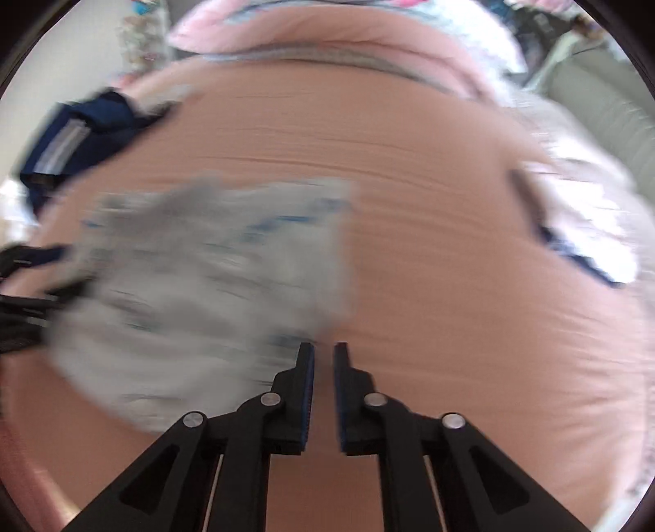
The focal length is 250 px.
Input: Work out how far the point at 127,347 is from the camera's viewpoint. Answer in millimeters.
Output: 109 mm
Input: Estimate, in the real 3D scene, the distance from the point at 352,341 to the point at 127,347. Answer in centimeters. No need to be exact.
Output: 13 cm
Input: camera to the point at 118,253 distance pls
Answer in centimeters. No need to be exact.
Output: 13 cm
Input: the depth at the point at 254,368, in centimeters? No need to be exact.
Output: 11 cm
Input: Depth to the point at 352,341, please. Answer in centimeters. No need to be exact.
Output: 13 cm
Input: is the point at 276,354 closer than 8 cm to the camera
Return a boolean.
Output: false
